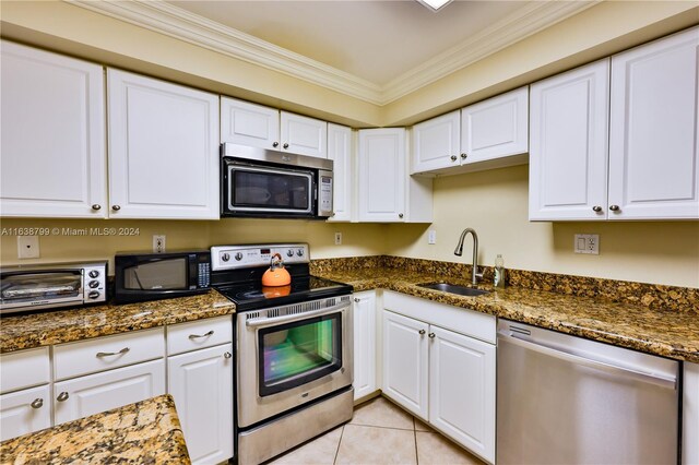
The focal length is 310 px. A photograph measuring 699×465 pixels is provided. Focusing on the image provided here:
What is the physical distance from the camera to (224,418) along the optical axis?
1.63 m

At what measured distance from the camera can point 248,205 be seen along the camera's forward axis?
1.95 metres

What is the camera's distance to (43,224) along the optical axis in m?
1.66

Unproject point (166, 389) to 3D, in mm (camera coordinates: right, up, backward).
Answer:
(-855, -732, -1471)

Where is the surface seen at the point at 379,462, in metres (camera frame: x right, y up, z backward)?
(0.17, -1.28, -1.75)

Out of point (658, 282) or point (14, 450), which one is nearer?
point (14, 450)

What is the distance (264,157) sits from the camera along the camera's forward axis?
6.48 feet

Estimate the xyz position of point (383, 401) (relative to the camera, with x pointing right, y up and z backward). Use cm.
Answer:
(26, -126, -235)

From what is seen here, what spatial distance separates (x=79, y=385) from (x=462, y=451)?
196 cm

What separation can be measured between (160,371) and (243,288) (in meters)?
0.64

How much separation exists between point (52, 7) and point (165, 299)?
4.63 ft

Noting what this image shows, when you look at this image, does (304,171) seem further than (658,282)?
Yes

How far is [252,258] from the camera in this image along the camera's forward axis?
85.8 inches

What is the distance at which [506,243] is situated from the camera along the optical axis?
216cm

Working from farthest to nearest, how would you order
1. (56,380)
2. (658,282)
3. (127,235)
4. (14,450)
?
(127,235) → (658,282) → (56,380) → (14,450)

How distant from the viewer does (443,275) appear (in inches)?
99.9

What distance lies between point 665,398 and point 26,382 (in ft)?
7.74

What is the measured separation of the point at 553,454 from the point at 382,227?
209cm

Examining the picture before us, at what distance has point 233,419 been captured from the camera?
1656mm

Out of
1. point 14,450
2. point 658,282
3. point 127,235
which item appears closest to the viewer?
point 14,450

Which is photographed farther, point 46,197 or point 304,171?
point 304,171

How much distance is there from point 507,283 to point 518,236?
0.33 m

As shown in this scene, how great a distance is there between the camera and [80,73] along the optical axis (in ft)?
4.96
